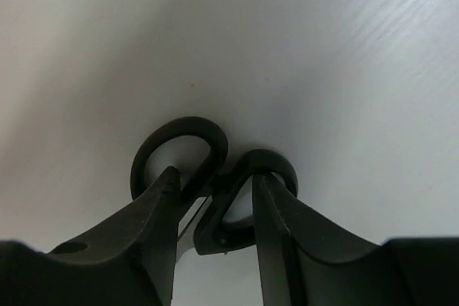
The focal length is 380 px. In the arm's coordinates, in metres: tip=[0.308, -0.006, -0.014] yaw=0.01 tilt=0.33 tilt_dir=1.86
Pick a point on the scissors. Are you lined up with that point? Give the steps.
Scissors: pixel (215, 237)
Where the gripper would land: (216, 176)
Gap right in the image ≈ 0.000 m
Gap up in the image ≈ -0.028 m
Image right, in the arm's axes = (cos(yaw), sin(yaw)) = (cos(0.01), sin(0.01)) = (1.000, 0.010)
Image up, in the arm's axes = (-sin(yaw), cos(yaw)) = (-0.010, 1.000)
Move = gap right * image right + gap up * image up = 0.000 * (1.000, 0.010) + (-0.028) * (-0.010, 1.000) = (0.000, -0.028) m
Target = tip + move = (0.308, -0.006) + (0.000, -0.028) = (0.308, -0.034) m
Distance to move = sqrt(0.000^2 + (-0.028)^2) = 0.028 m
Lined up (within 0.02 m)? 0.028 >= 0.02, so no
